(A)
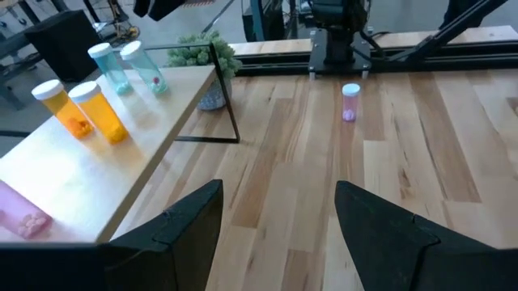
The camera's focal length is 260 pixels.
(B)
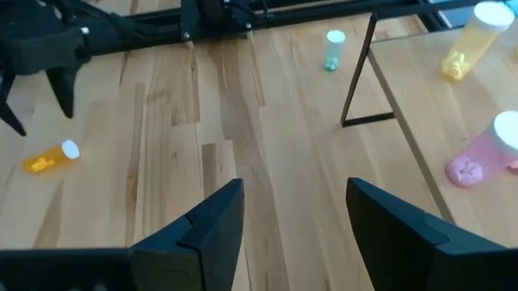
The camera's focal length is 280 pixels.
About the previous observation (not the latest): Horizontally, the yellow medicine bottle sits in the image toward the left.
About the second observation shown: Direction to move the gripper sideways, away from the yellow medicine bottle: left.
